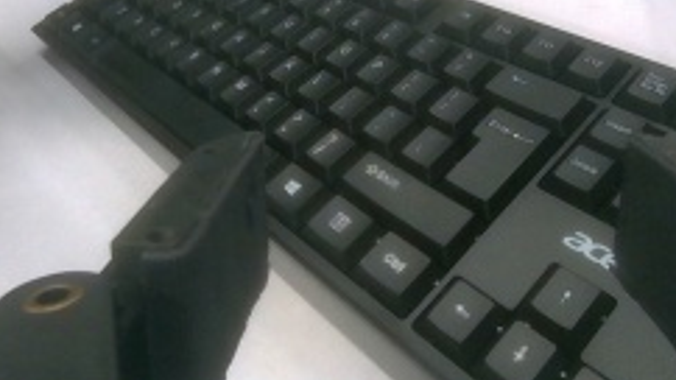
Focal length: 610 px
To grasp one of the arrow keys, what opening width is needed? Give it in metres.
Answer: 0.012 m
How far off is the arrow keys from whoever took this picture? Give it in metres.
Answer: 0.151 m
